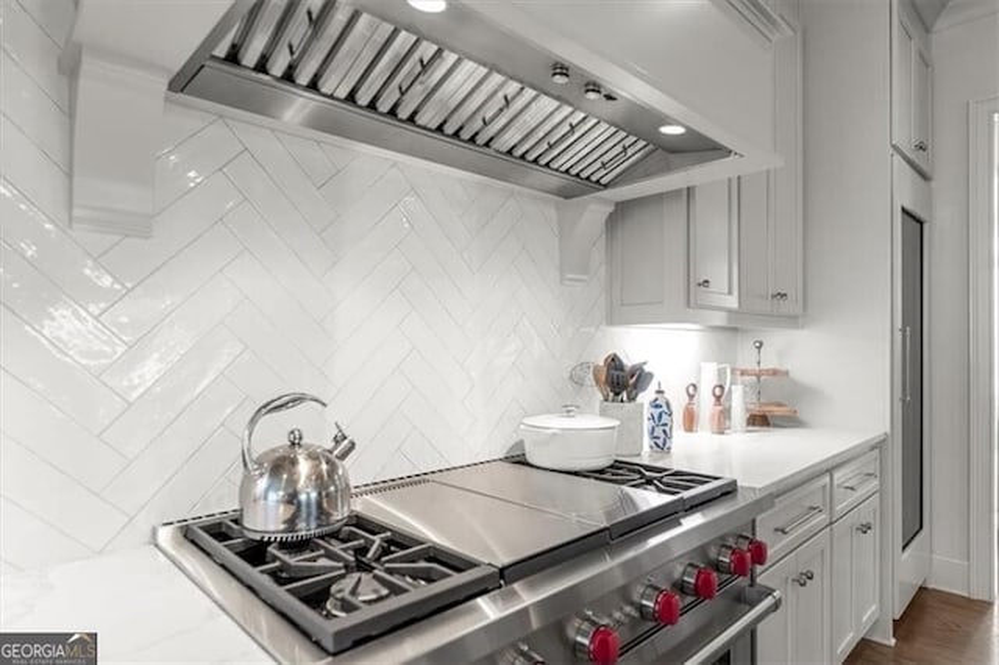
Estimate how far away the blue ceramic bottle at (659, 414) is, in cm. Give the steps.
Opposite edges: (660, 383), (659, 453)
Physical size ≈ 23.3 cm
Size in the image = √((660 − 659)² + (453 − 383)²) = 70 px
Focal length ≈ 630 px
Depth = focal length × physical size ÷ size in the image = 630 × 23.3 ÷ 70 = 209.7 cm
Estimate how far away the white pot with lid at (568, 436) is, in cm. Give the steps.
Opposite edges: (519, 433), (619, 433)
Physical size ≈ 26.4 cm
Size in the image = 619 − 519 = 100 px
Depth = focal length × physical size ÷ size in the image = 630 × 26.4 ÷ 100 = 166.3 cm
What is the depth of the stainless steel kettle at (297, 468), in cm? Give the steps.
Opposite edges: (296, 392), (296, 539)
Physical size ≈ 24.7 cm
Size in the image = 539 − 392 = 147 px
Depth = focal length × physical size ÷ size in the image = 630 × 24.7 ÷ 147 = 105.9 cm
